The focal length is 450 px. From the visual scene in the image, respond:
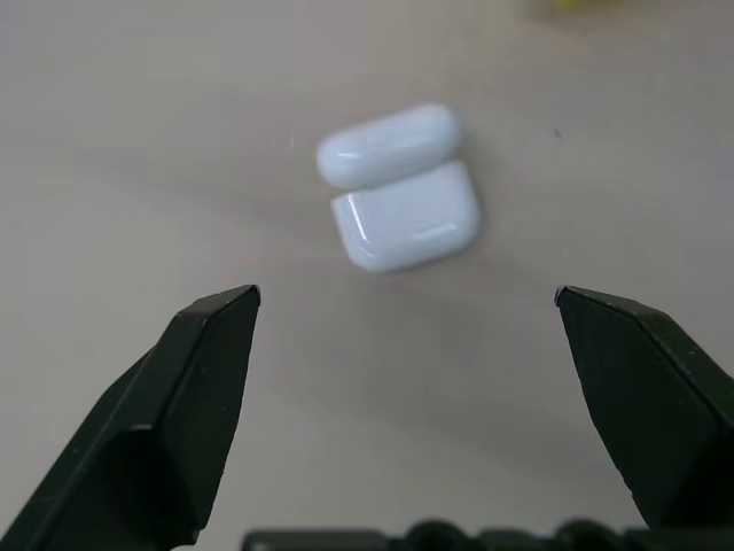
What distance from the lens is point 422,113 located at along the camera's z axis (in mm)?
138

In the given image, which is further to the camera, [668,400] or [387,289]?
[387,289]

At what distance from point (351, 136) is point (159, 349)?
3.63 inches

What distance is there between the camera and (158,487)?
0.202ft

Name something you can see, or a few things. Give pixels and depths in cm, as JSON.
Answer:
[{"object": "white case", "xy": [403, 188], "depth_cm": 14.5}]

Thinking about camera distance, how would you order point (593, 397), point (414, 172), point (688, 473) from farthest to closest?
point (414, 172)
point (593, 397)
point (688, 473)

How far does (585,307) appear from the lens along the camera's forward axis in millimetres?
92

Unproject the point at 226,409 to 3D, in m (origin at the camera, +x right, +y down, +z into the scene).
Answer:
(-0.024, 0.023, 0.077)

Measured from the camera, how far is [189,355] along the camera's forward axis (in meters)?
0.07

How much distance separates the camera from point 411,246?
0.480ft

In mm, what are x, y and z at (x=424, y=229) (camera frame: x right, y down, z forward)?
(18, -15, 145)

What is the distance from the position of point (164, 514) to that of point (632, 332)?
0.08m

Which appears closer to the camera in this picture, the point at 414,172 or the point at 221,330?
the point at 221,330

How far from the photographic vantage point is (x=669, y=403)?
2.63 inches

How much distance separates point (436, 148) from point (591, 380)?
0.08 meters

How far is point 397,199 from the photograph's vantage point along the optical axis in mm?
145

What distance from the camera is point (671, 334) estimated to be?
72 mm
